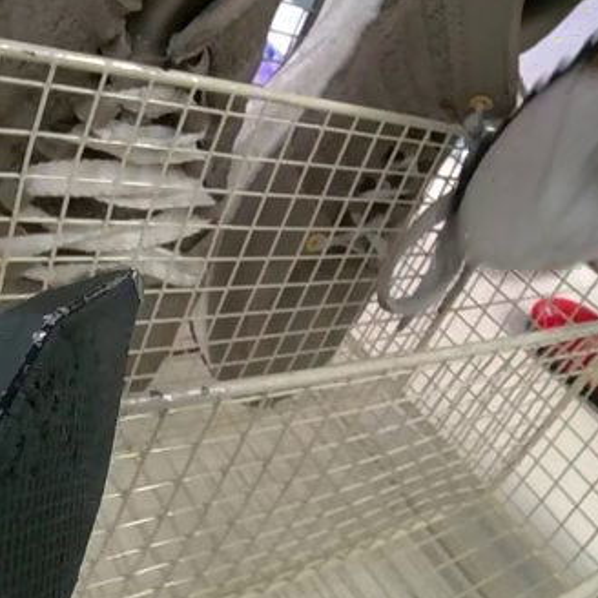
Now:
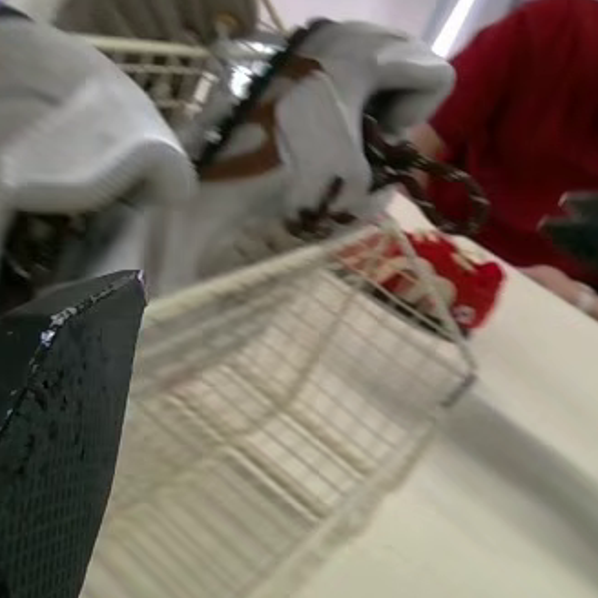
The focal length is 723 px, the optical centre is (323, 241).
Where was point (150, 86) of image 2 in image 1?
[402, 158]
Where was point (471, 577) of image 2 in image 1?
out of view
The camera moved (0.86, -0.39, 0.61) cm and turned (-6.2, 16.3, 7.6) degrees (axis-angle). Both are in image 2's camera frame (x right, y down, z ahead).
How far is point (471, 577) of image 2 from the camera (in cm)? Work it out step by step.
Match in image 1: out of view, so can't triangulate
Depth by eye: about 35.4 cm
